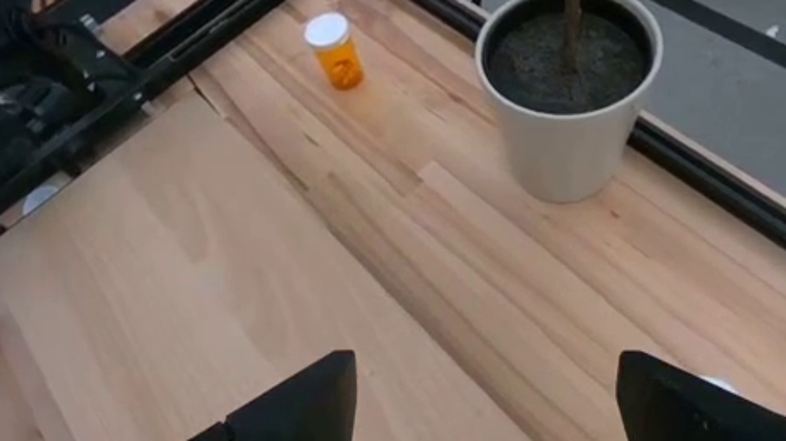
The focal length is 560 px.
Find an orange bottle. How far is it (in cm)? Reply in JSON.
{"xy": [328, 38], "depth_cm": 55.5}
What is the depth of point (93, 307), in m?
0.366
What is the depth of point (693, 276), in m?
0.458
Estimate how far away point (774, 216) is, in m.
0.458
